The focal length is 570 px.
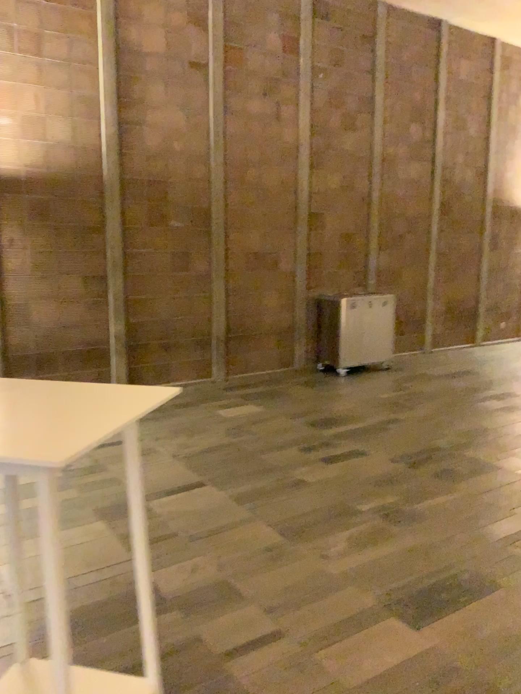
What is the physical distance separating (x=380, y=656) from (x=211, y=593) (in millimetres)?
796

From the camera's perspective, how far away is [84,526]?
10.6ft

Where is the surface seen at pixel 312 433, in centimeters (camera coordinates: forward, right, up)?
(495, 43, -77)

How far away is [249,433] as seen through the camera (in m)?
4.95

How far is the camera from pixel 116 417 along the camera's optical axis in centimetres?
136

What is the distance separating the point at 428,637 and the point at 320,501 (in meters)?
1.35

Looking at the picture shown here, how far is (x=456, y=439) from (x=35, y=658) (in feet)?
12.3

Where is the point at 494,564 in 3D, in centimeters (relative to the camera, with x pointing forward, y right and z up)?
(292, 118, -111)

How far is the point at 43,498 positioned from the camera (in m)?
1.17

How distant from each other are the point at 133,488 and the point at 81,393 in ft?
0.98

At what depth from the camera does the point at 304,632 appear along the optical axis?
93.6 inches

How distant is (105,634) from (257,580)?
0.74 meters

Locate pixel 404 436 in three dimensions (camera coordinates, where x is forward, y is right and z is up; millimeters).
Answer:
(4840, 1202, -771)

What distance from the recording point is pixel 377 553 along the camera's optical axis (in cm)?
301

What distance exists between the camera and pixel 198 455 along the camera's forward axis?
14.5ft

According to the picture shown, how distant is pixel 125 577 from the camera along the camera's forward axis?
2.78 meters

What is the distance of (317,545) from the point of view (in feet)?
10.1

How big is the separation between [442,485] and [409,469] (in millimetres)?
320
